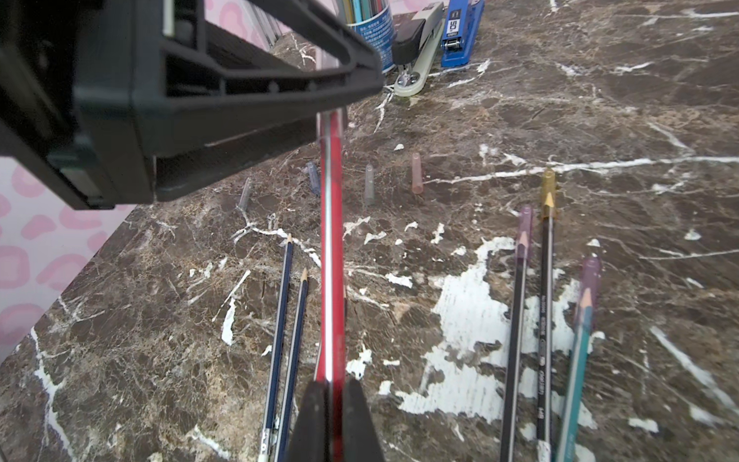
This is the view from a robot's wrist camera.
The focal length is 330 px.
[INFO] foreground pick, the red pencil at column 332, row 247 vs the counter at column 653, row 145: the red pencil
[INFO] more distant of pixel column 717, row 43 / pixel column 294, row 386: pixel column 717, row 43
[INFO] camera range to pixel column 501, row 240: 10.8 inches
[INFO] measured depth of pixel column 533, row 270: 10.0 inches
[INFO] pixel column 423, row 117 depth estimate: 15.0 inches
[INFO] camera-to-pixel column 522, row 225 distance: 10.7 inches
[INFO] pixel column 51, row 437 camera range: 11.0 inches
